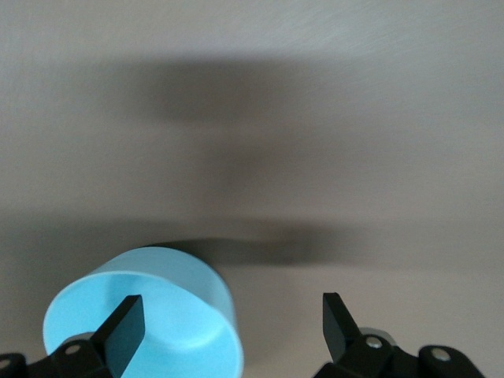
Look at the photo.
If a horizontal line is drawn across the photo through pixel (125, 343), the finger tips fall above it.
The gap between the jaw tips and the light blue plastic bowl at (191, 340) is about 0.10 metres.
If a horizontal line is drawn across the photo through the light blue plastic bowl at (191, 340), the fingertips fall above it.
